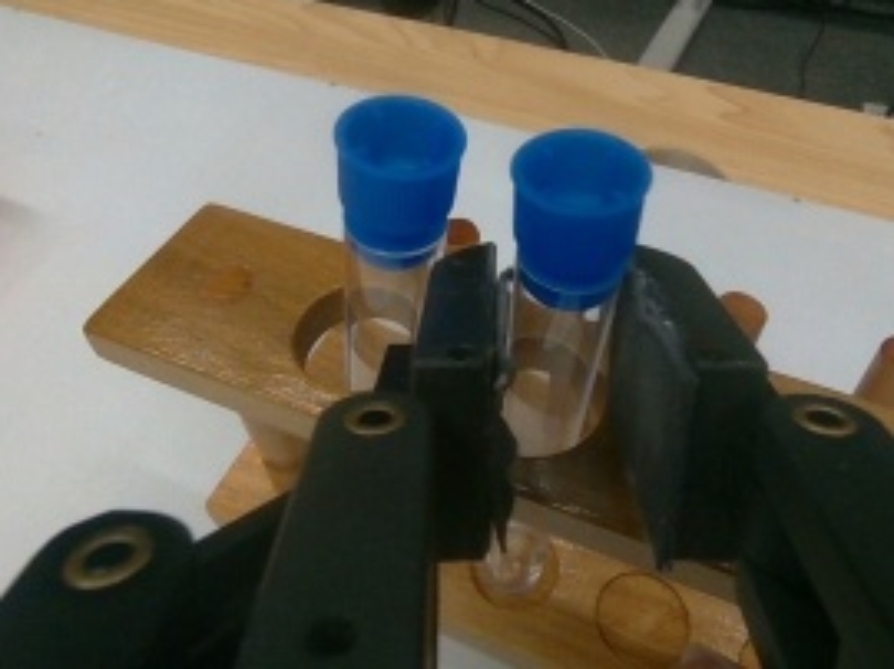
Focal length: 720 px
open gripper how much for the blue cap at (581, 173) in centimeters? 1.4
